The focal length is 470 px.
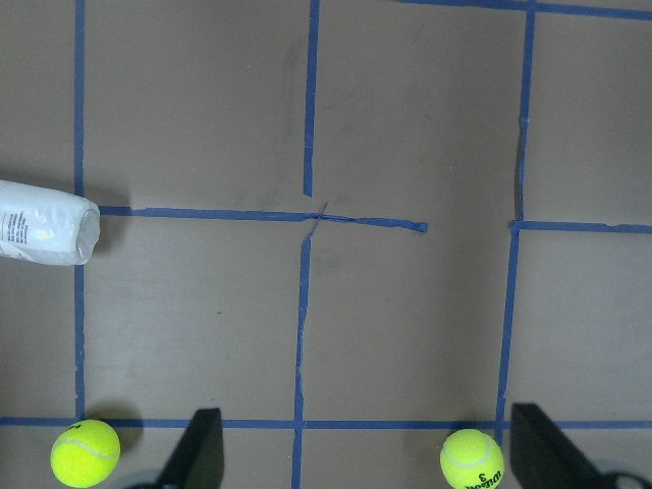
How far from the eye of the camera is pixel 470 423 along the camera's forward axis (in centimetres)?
55.6

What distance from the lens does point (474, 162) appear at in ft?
1.716

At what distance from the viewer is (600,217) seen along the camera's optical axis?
0.538 metres

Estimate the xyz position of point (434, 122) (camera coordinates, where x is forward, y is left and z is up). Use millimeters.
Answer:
(516, -117, 135)

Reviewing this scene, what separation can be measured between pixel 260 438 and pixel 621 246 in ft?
1.546

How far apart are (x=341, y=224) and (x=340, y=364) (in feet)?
0.521

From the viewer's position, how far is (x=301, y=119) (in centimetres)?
50.6

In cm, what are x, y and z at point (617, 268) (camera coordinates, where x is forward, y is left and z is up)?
(54.7, -33.6, -2.6)

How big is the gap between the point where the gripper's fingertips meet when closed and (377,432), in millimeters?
423

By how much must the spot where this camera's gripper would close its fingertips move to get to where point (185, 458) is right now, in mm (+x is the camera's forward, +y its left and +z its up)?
(-44, 47, 5)

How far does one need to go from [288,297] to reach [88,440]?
24.9 cm

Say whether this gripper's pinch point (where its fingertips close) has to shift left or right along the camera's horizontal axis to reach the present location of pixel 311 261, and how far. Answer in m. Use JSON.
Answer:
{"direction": "left", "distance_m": 0.030}

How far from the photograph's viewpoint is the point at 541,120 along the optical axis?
1.713 feet

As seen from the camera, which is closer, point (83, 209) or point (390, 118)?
point (83, 209)

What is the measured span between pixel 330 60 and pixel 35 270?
388 mm

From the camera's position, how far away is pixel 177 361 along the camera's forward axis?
1.726 ft

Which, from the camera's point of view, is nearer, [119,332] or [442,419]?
[119,332]

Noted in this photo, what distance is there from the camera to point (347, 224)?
52.2 cm

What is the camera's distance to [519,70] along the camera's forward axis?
0.515 m

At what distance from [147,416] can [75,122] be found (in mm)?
328

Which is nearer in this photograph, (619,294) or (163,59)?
(163,59)

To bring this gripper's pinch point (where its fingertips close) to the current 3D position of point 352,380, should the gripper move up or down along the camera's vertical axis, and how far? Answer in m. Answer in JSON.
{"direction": "down", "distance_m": 0.096}

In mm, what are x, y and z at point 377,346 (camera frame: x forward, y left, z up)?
(539, -57, -115)

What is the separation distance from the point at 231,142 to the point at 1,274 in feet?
0.936

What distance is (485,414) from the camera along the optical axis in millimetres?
556

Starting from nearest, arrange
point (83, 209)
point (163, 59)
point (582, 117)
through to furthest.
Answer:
1. point (83, 209)
2. point (163, 59)
3. point (582, 117)

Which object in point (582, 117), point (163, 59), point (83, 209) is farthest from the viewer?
point (582, 117)
